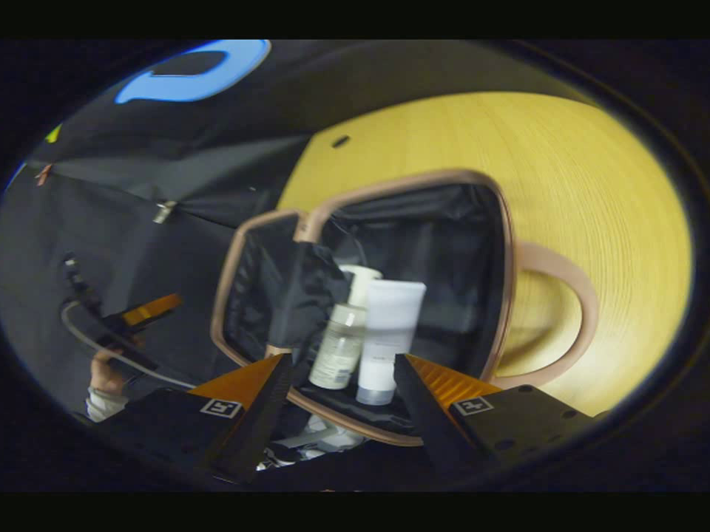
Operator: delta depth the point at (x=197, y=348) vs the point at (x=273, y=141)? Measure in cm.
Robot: 28.4 cm
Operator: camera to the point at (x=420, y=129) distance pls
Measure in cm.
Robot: 29.7 cm
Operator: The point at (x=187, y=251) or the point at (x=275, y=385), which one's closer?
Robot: the point at (x=275, y=385)
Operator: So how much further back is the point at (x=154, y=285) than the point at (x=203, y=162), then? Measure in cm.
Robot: 16.6 cm
